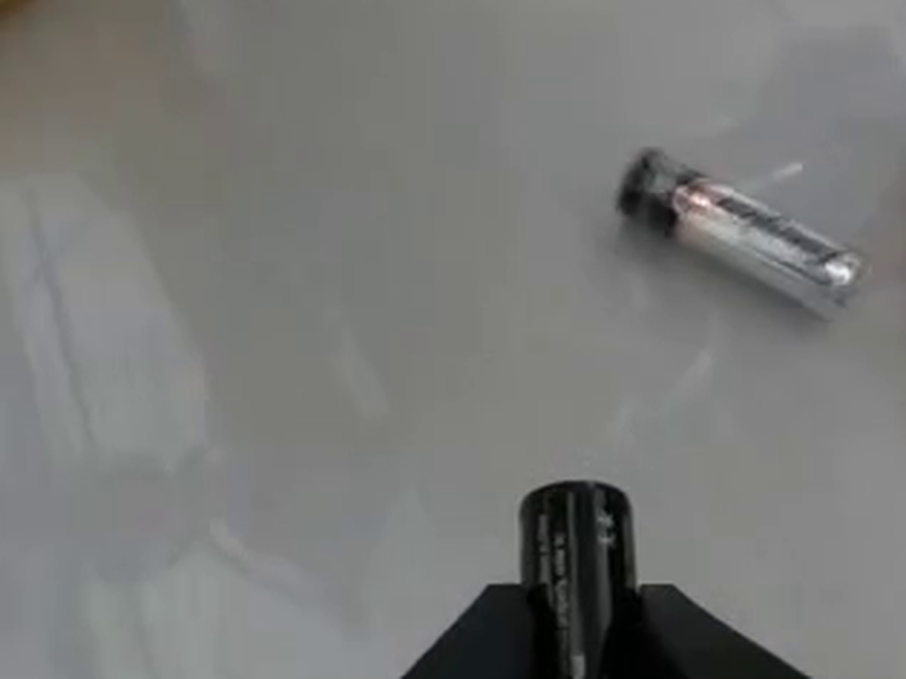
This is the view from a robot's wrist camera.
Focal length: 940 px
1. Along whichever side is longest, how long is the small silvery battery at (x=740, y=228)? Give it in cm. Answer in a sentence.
The longest visible dimension of the small silvery battery at (x=740, y=228) is 5.2 centimetres.
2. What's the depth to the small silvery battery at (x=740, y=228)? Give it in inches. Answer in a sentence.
The small silvery battery at (x=740, y=228) lies at roughly 7.6 inches from the camera.
